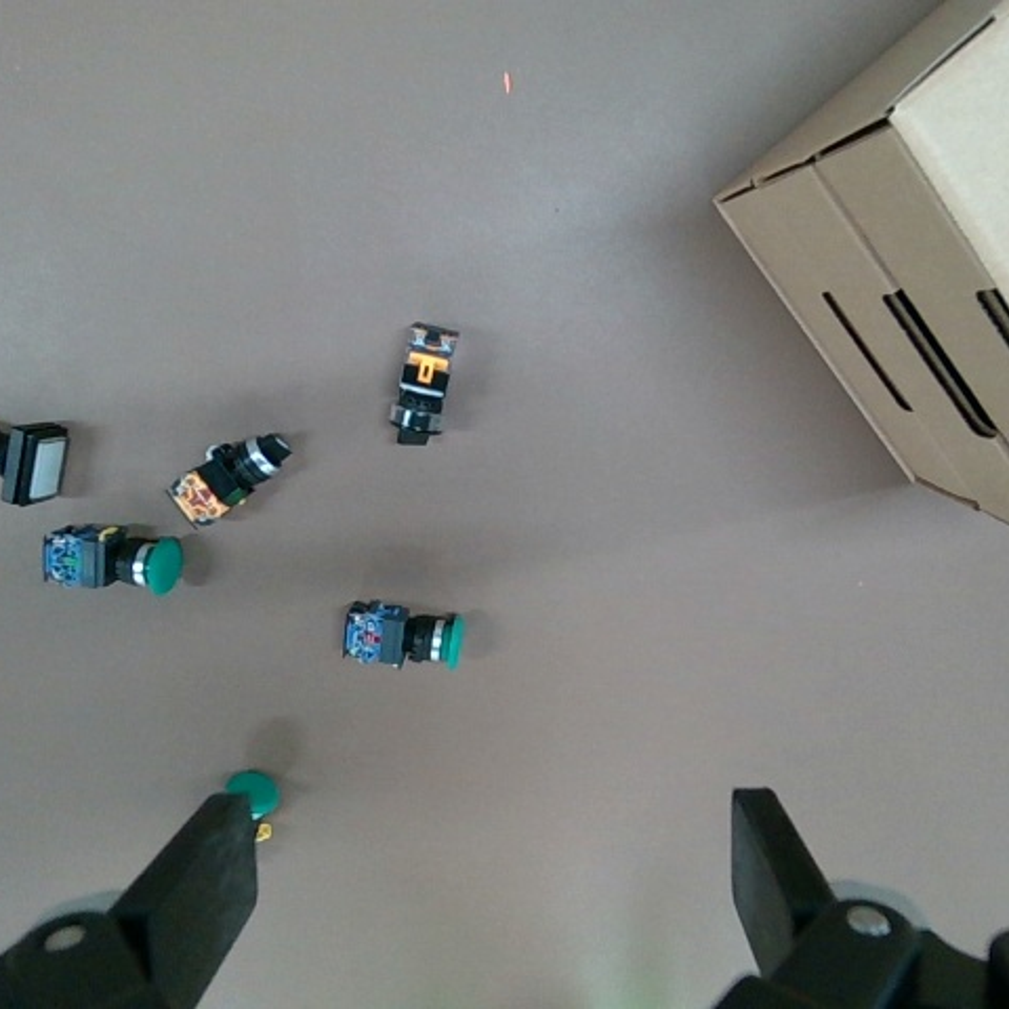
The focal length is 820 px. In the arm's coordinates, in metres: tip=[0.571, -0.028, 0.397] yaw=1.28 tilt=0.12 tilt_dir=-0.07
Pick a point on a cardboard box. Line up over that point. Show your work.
Cardboard box: pixel (984, 230)
Where the gripper would land: (508, 458)
Gap right in the image ≈ 0.173 m
Gap up in the image ≈ 0.123 m
Image right, in the arm's axes = (cos(yaw), sin(yaw)) = (cos(1.28), sin(1.28)) = (0.287, 0.958)
Image up, in the arm's axes = (-sin(yaw), cos(yaw)) = (-0.958, 0.287)
Move = gap right × image right + gap up × image up = 0.173 × (0.287, 0.958) + 0.123 × (-0.958, 0.287) = (-0.068, 0.201) m
Target = tip + move = (0.571, -0.028) + (-0.068, 0.201) = (0.503, 0.173) m
Distance to move = √((-0.068)² + 0.201²) = 0.212 m
Lined up already (within 0.02 m)? 0.212 ≥ 0.02, so no
